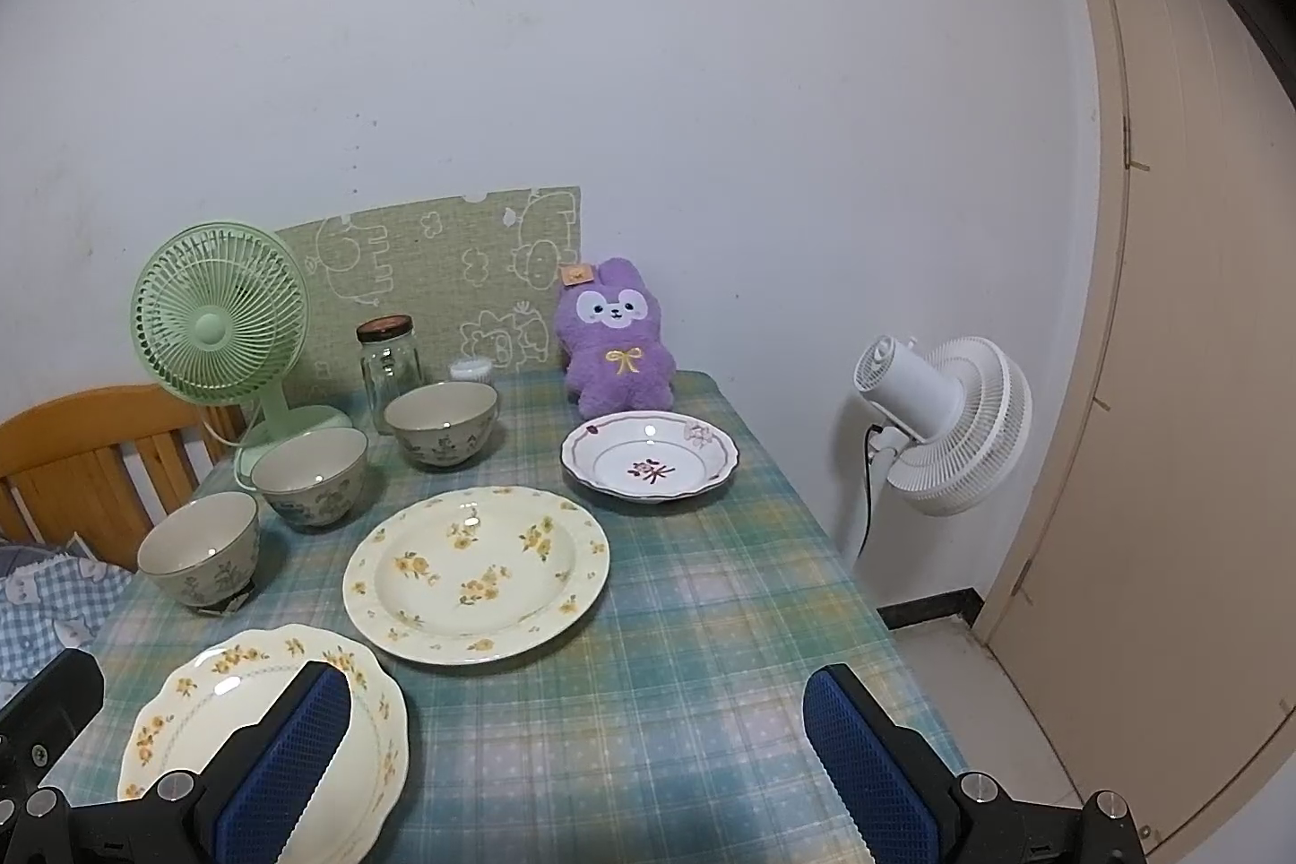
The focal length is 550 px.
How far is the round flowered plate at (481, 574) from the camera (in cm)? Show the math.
True size: about 20.2 cm
Opposite edges: (343, 597), (607, 553)
Size in the image = sqrt((607 - 343)^2 + (597 - 553)^2) = 268 px
Distance = focal length * true size / size in the image = 550 * 20.2 / 268 = 41.5 cm
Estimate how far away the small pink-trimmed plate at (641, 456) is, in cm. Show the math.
True size: about 17.4 cm
Opposite edges: (561, 456), (738, 456)
Size in the image = 738 - 561 = 177 px
Distance = focal length * true size / size in the image = 550 * 17.4 / 177 = 54.1 cm
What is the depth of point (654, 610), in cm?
40.6
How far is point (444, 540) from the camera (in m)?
0.47
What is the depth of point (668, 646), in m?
0.38
